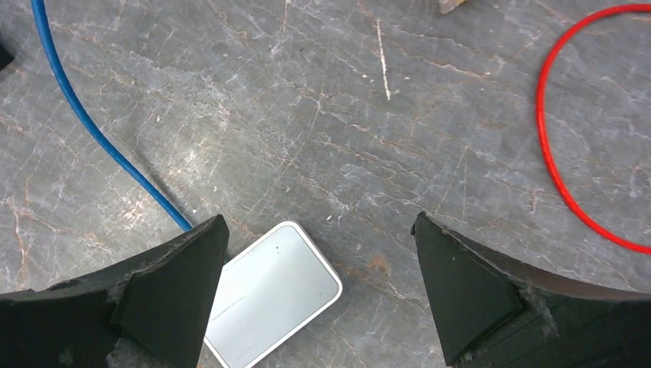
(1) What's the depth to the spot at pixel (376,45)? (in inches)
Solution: Maybe 10.8 inches.
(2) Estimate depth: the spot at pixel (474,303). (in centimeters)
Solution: I'd say 9.4 centimeters.
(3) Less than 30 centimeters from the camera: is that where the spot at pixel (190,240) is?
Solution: yes
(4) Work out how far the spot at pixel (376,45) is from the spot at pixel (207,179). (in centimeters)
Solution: roughly 17.6 centimeters
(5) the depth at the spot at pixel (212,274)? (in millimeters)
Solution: It's 129 millimeters away.
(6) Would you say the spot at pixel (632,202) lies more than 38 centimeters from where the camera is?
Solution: no
